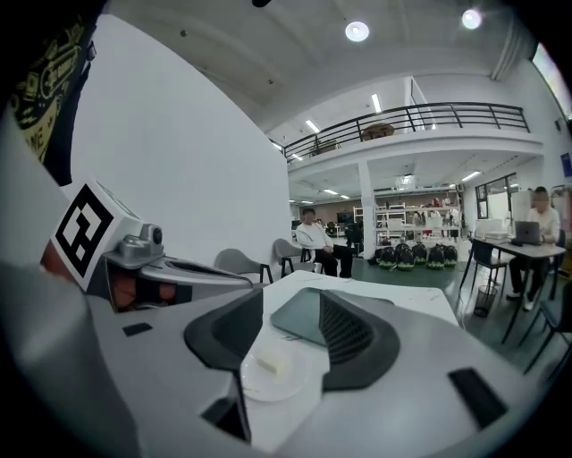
[INFO] direct distance the surface at column 274, row 135–the surface at column 400, row 170: 5.72 m
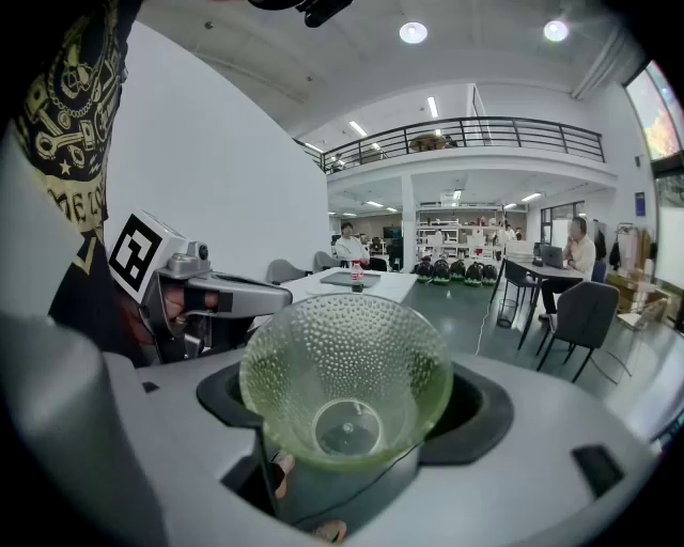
[INFO] direct distance the surface at column 359, row 249–the surface at column 288, row 243: 1.25 m
